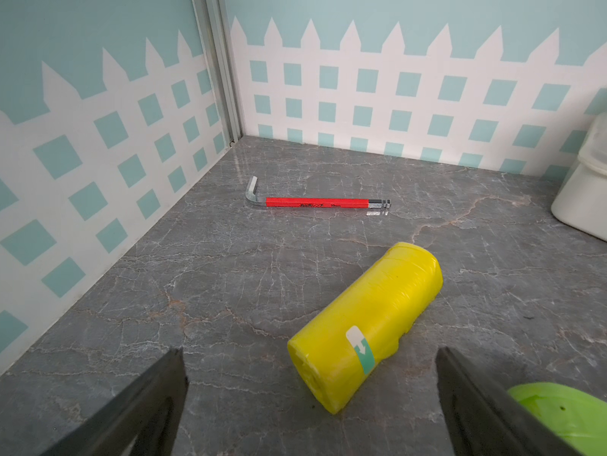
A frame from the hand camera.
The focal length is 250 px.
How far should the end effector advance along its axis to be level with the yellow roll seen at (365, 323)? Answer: about 2.3 in
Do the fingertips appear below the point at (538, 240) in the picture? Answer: yep
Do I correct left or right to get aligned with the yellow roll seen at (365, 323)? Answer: right
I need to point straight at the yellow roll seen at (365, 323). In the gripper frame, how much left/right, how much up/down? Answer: right: 1.5 in / down: 1.7 in
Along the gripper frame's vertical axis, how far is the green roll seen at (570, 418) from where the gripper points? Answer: down: 2.2 in
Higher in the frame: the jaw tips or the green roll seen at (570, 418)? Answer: the jaw tips
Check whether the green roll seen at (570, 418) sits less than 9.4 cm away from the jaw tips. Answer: nope
